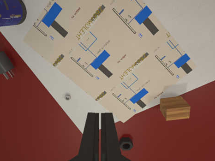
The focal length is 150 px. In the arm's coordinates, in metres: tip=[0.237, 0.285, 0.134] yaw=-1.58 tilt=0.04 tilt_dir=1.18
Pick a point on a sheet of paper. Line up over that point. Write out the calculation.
Sheet of paper: pixel (108, 40)
Spot straight below the gripper: (104, 50)
Error right in the picture ≈ 0.007 m
Error up in the picture ≈ 0.020 m
Picture right, in the arm's axes = (cos(yaw), sin(yaw)) = (cos(-1.58), sin(-1.58)) = (-0.009, -1.000)
Picture up, in the arm's axes = (-sin(yaw), cos(yaw)) = (1.000, -0.009)
Move = error right × picture right + error up × picture up = 0.007 × (-0.009, -1.000) + 0.020 × (1.000, -0.009) = (0.020, -0.007) m
Target = tip + move = (0.237, 0.285) + (0.020, -0.007) = (0.257, 0.278) m
Distance to move = √(0.020² + (-0.007)²) = 0.021 m
Lined up already (within 0.02 m)? 0.021 ≥ 0.02, so no
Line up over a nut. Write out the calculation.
Nut: pixel (67, 96)
Spot straight below the gripper: (104, 50)
Error right in the picture ≈ -0.085 m
Error up in the picture ≈ -0.106 m
Picture right, in the arm's axes = (cos(yaw), sin(yaw)) = (cos(-1.58), sin(-1.58)) = (-0.009, -1.000)
Picture up, in the arm's axes = (-sin(yaw), cos(yaw)) = (1.000, -0.009)
Move = error right × picture right + error up × picture up = -0.085 × (-0.009, -1.000) + (-0.106) × (1.000, -0.009) = (-0.105, 0.086) m
Target = tip + move = (0.237, 0.285) + (-0.105, 0.086) = (0.132, 0.371) m
Distance to move = √((-0.105)² + 0.086²) = 0.136 m
Lined up already (within 0.02 m)? 0.136 ≥ 0.02, so no
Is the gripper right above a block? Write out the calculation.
Block: pixel (174, 108)
Spot straight below the gripper: (104, 50)
Error right in the picture ≈ 0.146 m
Error up in the picture ≈ -0.108 m
Picture right, in the arm's axes = (cos(yaw), sin(yaw)) = (cos(-1.58), sin(-1.58)) = (-0.009, -1.000)
Picture up, in the arm's axes = (-sin(yaw), cos(yaw)) = (1.000, -0.009)
Move = error right × picture right + error up × picture up = 0.146 × (-0.009, -1.000) + (-0.108) × (1.000, -0.009) = (-0.109, -0.145) m
Target = tip + move = (0.237, 0.285) + (-0.109, -0.145) = (0.128, 0.140) m
Distance to move = √((-0.109)² + (-0.145)²) = 0.181 m
Lined up (within 0.02 m)? 0.181 ≥ 0.02, so no
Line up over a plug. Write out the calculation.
Plug: pixel (2, 64)
Spot straight below the gripper: (104, 50)
Error right in the picture ≈ -0.202 m
Error up in the picture ≈ -0.024 m
Picture right, in the arm's axes = (cos(yaw), sin(yaw)) = (cos(-1.58), sin(-1.58)) = (-0.009, -1.000)
Picture up, in the arm's axes = (-sin(yaw), cos(yaw)) = (1.000, -0.009)
Move = error right × picture right + error up × picture up = -0.202 × (-0.009, -1.000) + (-0.024) × (1.000, -0.009) = (-0.022, 0.202) m
Target = tip + move = (0.237, 0.285) + (-0.022, 0.202) = (0.215, 0.487) m
Distance to move = √((-0.022)² + 0.202²) = 0.203 m
Lined up already (within 0.02 m)? 0.203 ≥ 0.02, so no
